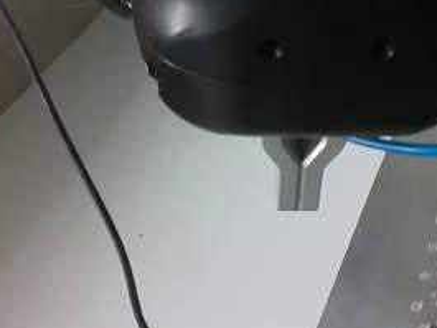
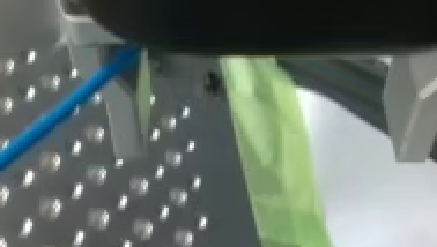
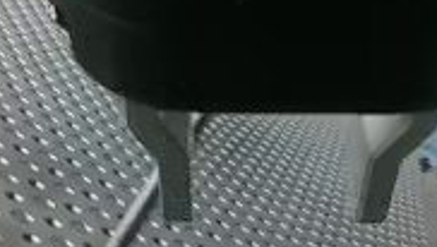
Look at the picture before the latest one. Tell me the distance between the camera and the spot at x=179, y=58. 0.36 metres
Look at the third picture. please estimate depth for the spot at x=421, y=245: 0.56 metres
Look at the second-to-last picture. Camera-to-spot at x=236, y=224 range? 0.31 metres
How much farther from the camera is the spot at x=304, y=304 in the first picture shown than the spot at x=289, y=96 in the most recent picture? 0.94 metres
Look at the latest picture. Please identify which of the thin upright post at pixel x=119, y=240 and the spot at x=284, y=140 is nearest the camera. The thin upright post at pixel x=119, y=240
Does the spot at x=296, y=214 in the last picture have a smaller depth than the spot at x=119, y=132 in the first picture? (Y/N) Y
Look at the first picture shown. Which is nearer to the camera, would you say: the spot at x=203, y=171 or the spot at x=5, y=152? The spot at x=203, y=171
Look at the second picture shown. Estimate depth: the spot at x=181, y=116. 0.33 metres
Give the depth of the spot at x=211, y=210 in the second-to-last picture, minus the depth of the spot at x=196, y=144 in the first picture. -1.28 metres
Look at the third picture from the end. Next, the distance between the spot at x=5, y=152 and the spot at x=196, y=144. 0.91 metres
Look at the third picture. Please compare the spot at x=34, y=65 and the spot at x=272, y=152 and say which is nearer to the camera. The spot at x=34, y=65
